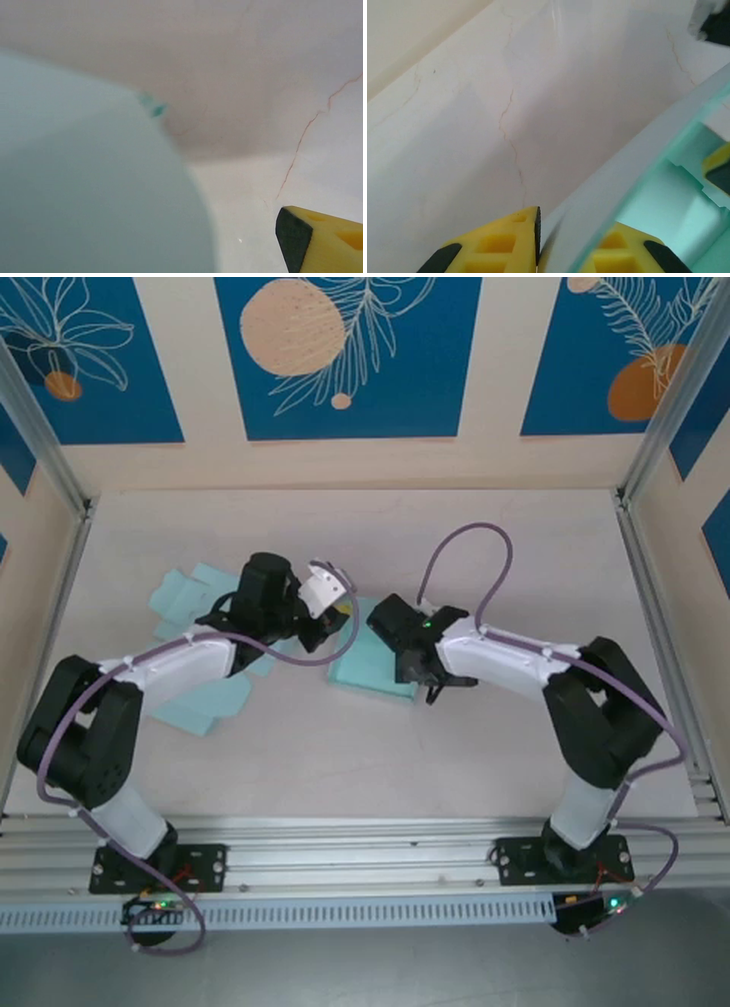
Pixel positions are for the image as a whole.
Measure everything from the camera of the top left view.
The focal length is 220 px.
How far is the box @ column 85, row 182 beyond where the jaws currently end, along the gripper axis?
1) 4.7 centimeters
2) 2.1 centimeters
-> 1) 4.7 centimeters
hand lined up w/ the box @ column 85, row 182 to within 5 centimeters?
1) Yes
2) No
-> 2) No
